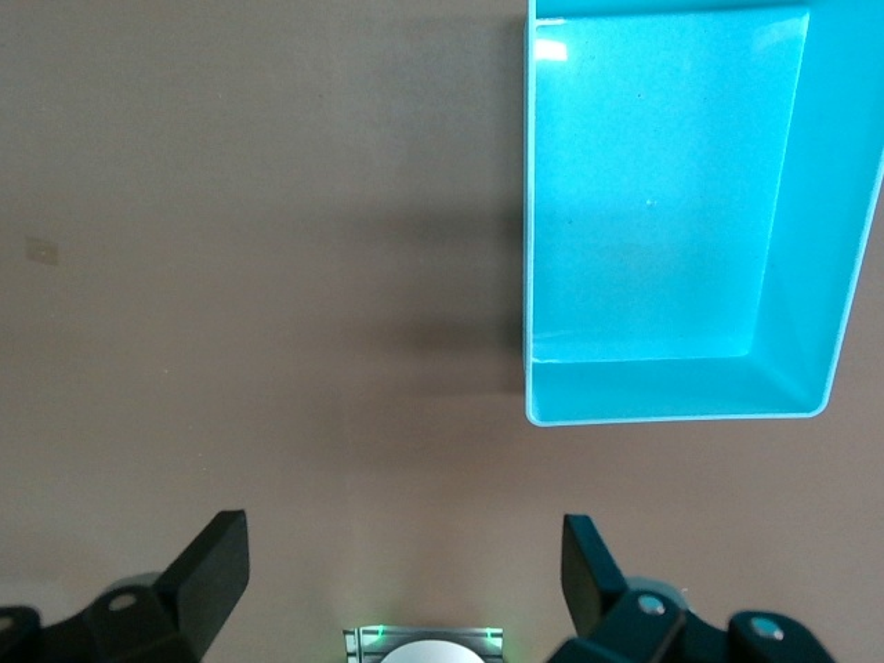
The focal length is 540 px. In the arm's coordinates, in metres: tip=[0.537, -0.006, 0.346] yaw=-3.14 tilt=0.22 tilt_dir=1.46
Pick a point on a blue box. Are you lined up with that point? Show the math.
Blue box: pixel (705, 137)
Where the gripper would land: (438, 274)
Offset right in the image ≈ 0.225 m
Offset up in the image ≈ 0.118 m
Image right, in the arm's axes = (cos(yaw), sin(yaw)) = (cos(-3.14), sin(-3.14)) = (-1.000, -0.002)
Image up, in the arm's axes = (-sin(yaw), cos(yaw)) = (0.002, -1.000)
Move = offset right × image right + offset up × image up = 0.225 × (-1.000, -0.002) + 0.118 × (0.002, -1.000) = (-0.225, -0.118) m
Target = tip + move = (0.537, -0.006) + (-0.225, -0.118) = (0.312, -0.124) m
Distance to move = √((-0.225)² + (-0.118)²) = 0.254 m
Lined up (within 0.02 m)? 0.254 ≥ 0.02, so no
